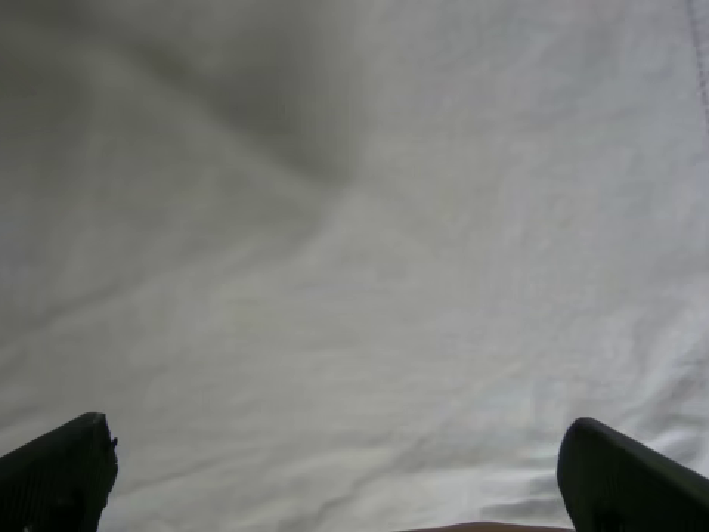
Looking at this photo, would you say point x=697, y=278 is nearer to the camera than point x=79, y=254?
yes

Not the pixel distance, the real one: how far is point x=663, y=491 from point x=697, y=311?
13.4 cm

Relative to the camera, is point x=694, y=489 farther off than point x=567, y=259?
no

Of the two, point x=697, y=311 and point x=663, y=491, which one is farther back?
point x=697, y=311

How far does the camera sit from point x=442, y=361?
20.1 cm

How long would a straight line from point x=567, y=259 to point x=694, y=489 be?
12.1 cm

